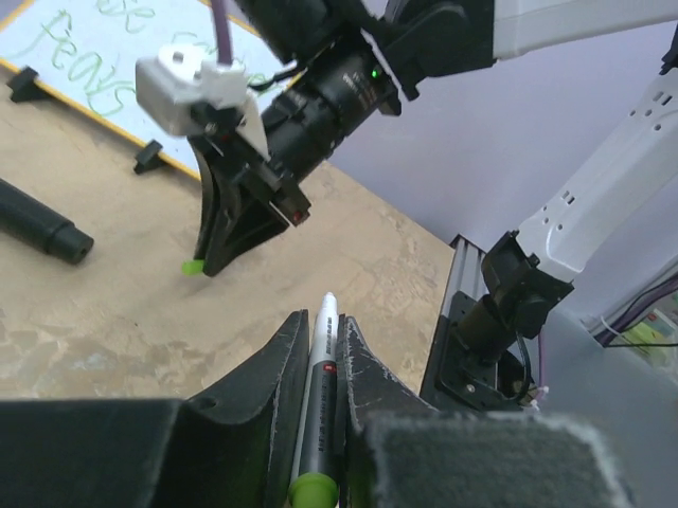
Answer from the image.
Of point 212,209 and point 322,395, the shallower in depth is point 322,395.
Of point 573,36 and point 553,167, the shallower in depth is point 573,36.
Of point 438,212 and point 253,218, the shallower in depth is point 253,218.
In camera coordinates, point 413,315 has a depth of 518 mm.
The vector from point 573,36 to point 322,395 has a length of 300 mm.
